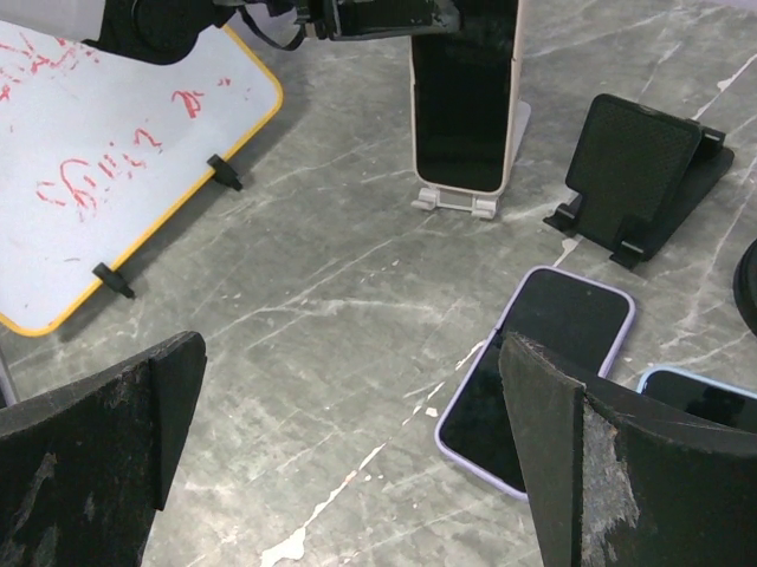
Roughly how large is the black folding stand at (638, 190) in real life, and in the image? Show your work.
Physical size ≈ 9.9 cm
Endpoints: (611, 258), (669, 115)
Size in the image = √((669 − 611)² + (258 − 115)²) = 154 px
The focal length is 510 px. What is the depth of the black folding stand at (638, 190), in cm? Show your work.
Depth = focal length × physical size ÷ size in the image = 510 × 9.9 ÷ 154 = 32.8 cm
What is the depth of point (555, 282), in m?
0.358
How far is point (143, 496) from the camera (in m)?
0.111
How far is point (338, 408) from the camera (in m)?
0.370
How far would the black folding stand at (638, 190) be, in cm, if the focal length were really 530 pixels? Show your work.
Depth = focal length × physical size ÷ size in the image = 530 × 9.9 ÷ 154 = 34.1 cm
